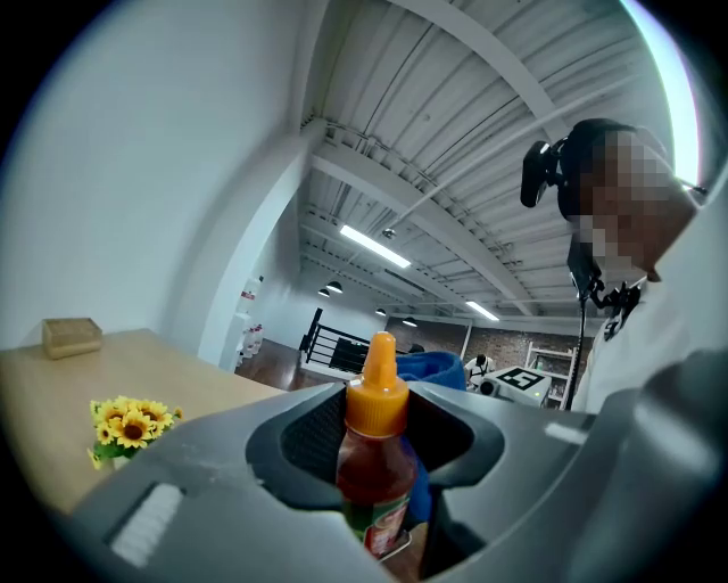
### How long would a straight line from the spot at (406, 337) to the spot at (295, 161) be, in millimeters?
The distance separating the spot at (406, 337) and the spot at (295, 161) is roughly 4831 mm.

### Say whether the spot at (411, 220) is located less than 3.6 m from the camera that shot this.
Yes

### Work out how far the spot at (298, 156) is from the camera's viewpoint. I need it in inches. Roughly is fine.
Relative to the camera, the spot at (298, 156) sits at a depth of 47 in.

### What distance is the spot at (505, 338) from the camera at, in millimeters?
Relative to the camera, the spot at (505, 338) sits at a depth of 3555 mm.

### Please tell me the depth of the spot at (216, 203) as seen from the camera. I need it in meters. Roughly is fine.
The distance from the camera to the spot at (216, 203) is 0.85 m.

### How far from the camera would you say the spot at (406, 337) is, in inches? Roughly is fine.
In camera coordinates, the spot at (406, 337) has a depth of 194 in.

